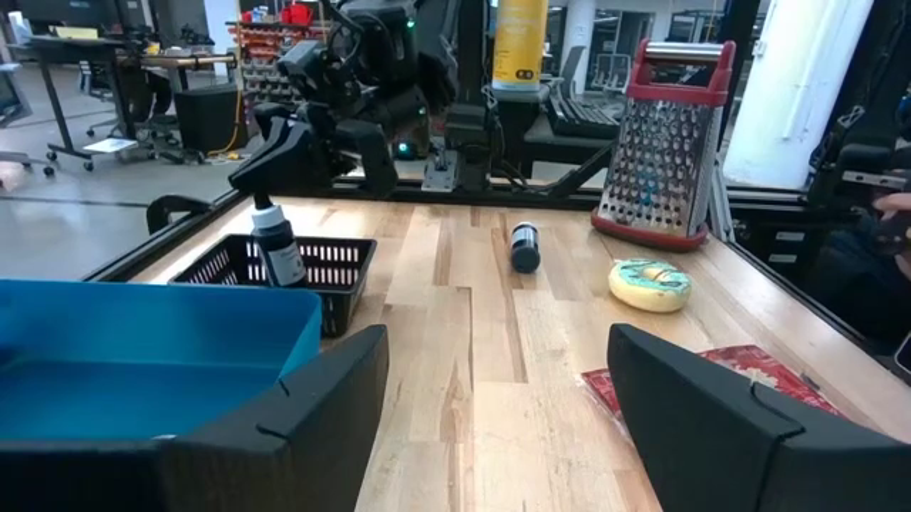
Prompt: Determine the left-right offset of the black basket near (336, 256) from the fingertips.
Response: Probably 13.6cm left.

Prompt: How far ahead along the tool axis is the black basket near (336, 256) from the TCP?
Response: 34.5cm more.

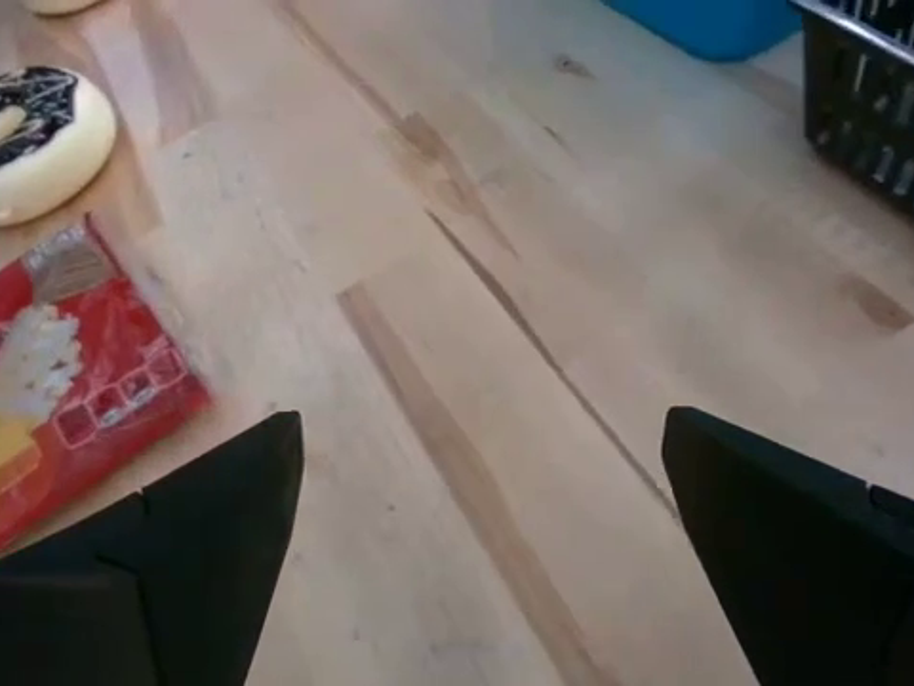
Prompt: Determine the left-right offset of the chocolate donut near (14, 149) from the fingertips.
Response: Probably 18.4cm left.

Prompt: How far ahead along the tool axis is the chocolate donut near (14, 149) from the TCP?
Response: 16.3cm more.

